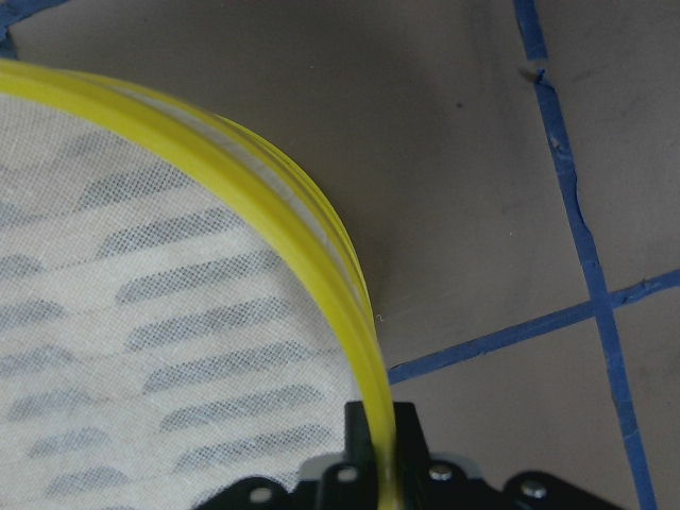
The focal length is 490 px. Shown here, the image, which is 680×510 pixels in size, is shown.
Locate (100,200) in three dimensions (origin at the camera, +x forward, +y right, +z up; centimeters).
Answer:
(16.0, -7.9, 1.8)

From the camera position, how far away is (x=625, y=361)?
0.891 ft

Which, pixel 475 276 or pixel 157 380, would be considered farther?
pixel 475 276

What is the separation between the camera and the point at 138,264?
16.6cm

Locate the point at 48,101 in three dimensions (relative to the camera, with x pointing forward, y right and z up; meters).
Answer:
(0.119, -0.071, 0.037)

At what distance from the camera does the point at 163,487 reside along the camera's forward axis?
18.2 cm

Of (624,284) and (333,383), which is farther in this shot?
(624,284)

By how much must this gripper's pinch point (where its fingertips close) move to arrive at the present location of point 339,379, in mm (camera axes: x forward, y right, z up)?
(11, -13, 14)

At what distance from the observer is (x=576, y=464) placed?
28.5 centimetres

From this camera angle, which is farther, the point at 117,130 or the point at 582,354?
the point at 582,354

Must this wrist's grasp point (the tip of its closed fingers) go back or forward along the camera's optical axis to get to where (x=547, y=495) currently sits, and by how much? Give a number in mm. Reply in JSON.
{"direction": "back", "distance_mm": 58}

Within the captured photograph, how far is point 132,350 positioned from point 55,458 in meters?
0.052

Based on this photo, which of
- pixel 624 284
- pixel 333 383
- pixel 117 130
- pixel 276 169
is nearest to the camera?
pixel 117 130

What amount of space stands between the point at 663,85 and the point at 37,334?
29.2 cm

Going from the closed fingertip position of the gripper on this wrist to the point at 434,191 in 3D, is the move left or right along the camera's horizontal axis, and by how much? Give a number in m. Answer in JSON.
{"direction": "right", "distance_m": 0.035}

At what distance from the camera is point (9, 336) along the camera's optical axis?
0.171 m

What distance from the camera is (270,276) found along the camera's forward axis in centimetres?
16.5

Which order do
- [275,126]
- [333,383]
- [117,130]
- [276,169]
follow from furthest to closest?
[275,126], [333,383], [276,169], [117,130]

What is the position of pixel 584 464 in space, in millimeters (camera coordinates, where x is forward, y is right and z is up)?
(285, 140, -121)

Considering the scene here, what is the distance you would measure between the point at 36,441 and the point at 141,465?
0.129 feet

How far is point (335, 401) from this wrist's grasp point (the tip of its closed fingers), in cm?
2.0

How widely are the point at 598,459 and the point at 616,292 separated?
101mm

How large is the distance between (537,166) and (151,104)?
19.0cm

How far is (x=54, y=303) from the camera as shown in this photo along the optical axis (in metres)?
0.169

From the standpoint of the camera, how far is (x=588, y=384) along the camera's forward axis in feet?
0.899

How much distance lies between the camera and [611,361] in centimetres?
27.1

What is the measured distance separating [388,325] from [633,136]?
0.155 metres
